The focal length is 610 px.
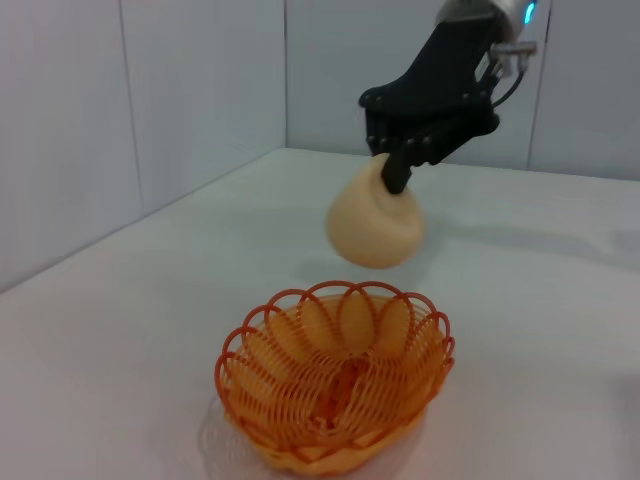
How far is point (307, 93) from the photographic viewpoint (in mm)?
970

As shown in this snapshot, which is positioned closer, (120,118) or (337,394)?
(337,394)

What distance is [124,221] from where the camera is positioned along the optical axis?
0.670 m

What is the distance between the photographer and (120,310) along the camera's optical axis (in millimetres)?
507

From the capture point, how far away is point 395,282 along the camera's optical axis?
564 mm

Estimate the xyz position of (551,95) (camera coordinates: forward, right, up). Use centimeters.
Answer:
(86.5, 33.5, 20.7)

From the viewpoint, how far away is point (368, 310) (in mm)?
439

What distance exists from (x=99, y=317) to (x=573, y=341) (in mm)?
375

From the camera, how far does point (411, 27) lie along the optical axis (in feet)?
2.887

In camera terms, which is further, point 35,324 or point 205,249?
point 205,249

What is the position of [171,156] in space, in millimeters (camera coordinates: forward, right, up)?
(728, -169, 103)

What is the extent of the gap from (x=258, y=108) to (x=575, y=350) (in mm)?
593

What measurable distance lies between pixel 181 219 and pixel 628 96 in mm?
618

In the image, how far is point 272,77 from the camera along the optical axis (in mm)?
928

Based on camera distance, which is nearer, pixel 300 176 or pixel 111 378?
pixel 111 378

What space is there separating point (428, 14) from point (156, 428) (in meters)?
0.704

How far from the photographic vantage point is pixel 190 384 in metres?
0.416

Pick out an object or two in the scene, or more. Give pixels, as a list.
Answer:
- pastry [377, 215]
